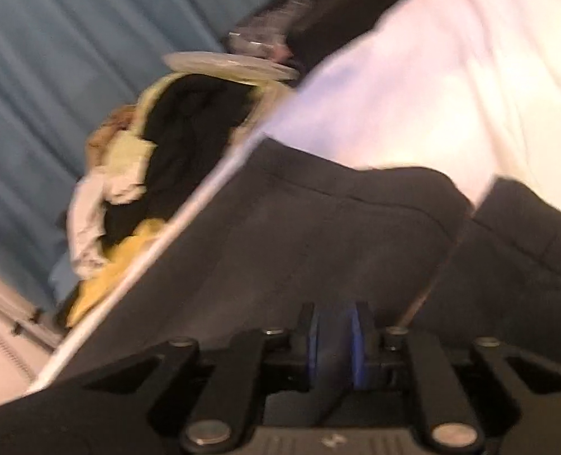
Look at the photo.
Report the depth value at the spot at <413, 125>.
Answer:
26.5 cm
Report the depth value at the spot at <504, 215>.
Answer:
15.0 cm
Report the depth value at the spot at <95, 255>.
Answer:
94.8 cm
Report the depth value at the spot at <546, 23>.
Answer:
24.2 cm
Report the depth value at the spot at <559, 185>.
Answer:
17.4 cm
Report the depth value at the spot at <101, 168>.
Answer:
107.0 cm
